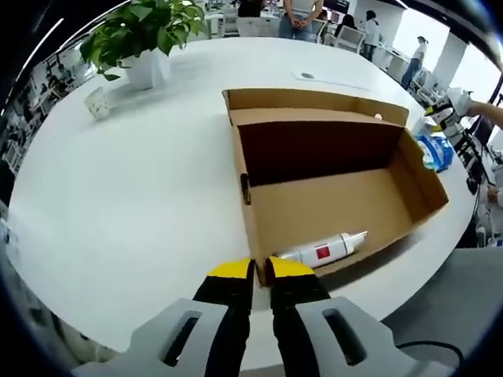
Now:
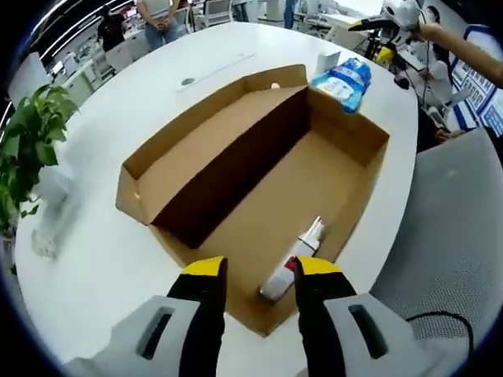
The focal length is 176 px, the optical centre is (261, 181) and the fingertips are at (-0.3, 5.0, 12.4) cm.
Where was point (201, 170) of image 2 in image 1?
[293, 121]
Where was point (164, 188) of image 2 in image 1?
[260, 118]
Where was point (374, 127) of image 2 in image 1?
[439, 187]
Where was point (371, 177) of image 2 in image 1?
[412, 227]
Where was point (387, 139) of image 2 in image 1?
[443, 204]
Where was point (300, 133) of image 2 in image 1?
[378, 165]
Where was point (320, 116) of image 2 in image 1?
[401, 159]
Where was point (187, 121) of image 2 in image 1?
[297, 99]
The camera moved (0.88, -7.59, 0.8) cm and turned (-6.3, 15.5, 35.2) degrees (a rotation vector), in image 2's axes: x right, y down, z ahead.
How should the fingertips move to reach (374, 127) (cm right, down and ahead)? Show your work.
Match in image 1: (439, 187)
Lens distortion: too large to triangulate
Depth ~ 21.2 cm
Right of the camera ~ 16.7 cm
Down from the camera ~ -7.9 cm
From the fingertips = (right, down, depth) - fingertips = (16.7, -7.9, 21.2) - (-0.3, 5.0, 12.4) = (17.0, -12.9, 8.8) cm
Between the fingers? no
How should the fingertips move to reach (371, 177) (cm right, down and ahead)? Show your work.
Match in image 1: (412, 227)
Lens distortion: too large to triangulate
Depth ~ 19.0 cm
Right of the camera ~ 13.7 cm
Down from the camera ~ -0.5 cm
From the fingertips = (right, down, depth) - fingertips = (13.7, -0.5, 19.0) - (-0.3, 5.0, 12.4) = (14.0, -5.5, 6.6) cm
Between the fingers? no
